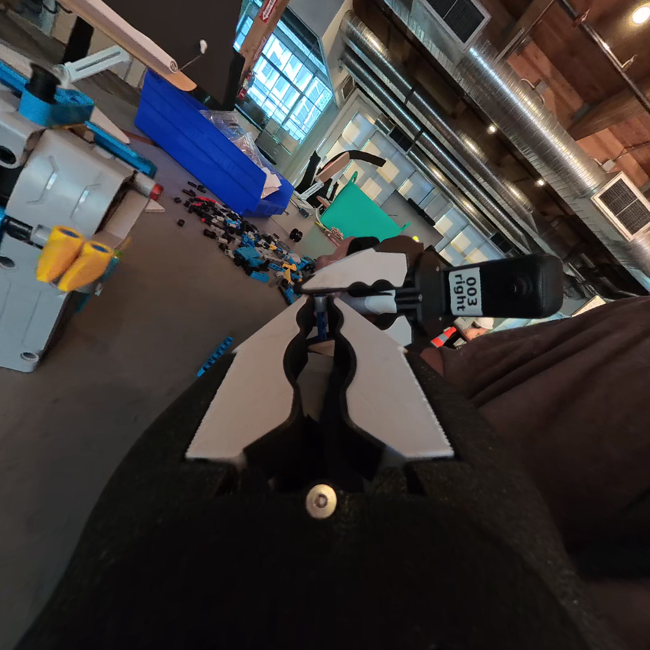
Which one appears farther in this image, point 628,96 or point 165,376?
point 628,96

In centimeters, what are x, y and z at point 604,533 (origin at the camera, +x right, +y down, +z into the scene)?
(22.0, 16.3, 21.4)

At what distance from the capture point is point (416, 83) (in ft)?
13.956

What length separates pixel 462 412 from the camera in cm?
7.4

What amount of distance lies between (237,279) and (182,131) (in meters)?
0.375

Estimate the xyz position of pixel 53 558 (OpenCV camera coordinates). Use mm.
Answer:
(-102, 88, 103)

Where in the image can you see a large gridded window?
(285, 88)

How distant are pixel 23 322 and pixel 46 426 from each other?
4.9cm

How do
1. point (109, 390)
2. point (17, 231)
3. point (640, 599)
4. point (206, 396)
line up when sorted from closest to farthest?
point (206, 396), point (17, 231), point (109, 390), point (640, 599)

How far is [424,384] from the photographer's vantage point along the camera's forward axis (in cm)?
8.3

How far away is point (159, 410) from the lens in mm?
169

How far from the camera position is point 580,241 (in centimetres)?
455.5

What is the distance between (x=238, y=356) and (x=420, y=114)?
5.884m

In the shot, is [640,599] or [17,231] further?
[640,599]

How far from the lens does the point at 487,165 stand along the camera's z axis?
437.8 cm

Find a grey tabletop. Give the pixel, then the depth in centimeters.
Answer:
(105, 369), 16.5 centimeters

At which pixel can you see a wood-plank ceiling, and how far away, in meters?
(598, 70), 2.697 meters

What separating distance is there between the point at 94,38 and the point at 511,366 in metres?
4.082

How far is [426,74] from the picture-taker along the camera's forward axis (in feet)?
13.602

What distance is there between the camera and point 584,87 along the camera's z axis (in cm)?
293.9
